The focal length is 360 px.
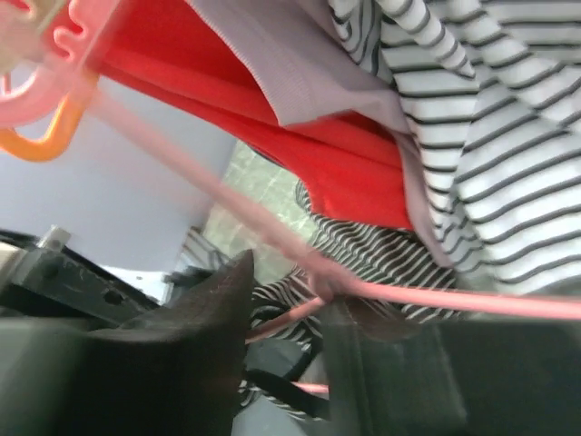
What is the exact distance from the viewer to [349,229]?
0.438 meters

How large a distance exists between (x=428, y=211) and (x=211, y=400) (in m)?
0.281

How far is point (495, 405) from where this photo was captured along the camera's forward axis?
1.15 inches

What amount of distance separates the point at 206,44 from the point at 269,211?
1.491 feet

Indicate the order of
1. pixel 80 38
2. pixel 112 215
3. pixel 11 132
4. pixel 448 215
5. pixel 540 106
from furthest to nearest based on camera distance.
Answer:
1. pixel 112 215
2. pixel 448 215
3. pixel 540 106
4. pixel 11 132
5. pixel 80 38

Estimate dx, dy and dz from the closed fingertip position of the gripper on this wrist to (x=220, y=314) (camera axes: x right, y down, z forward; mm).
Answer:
(-13, 4, -66)

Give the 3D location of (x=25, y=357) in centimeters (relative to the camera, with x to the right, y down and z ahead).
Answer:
(-2.5, 1.3, 3.2)

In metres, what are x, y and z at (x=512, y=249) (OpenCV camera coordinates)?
(0.169, 0.026, 0.279)

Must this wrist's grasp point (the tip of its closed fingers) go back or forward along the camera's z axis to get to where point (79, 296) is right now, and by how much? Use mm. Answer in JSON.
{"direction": "forward", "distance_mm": 31}

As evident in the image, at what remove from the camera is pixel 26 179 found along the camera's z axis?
650 millimetres

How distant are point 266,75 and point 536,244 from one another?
238 millimetres

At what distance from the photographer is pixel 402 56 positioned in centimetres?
23.8

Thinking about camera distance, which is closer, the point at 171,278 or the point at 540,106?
the point at 540,106

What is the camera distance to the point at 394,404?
3.4 cm

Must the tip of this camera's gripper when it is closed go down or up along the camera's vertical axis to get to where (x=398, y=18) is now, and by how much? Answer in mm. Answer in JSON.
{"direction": "up", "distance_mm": 117}

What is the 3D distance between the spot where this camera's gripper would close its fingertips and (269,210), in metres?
0.519

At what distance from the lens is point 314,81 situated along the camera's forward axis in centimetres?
21.3

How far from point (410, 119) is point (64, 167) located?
672 mm

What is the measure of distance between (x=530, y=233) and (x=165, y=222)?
2.420 feet

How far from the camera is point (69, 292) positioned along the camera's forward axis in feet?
0.586

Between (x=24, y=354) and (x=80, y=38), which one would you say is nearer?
(x=24, y=354)

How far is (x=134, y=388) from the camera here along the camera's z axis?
0.148 feet

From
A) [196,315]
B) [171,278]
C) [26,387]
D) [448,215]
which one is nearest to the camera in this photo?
[26,387]

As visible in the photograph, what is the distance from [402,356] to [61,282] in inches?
7.66

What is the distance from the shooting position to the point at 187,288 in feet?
1.749

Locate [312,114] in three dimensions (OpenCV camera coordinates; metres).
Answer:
(0.009, -0.062, 0.219)
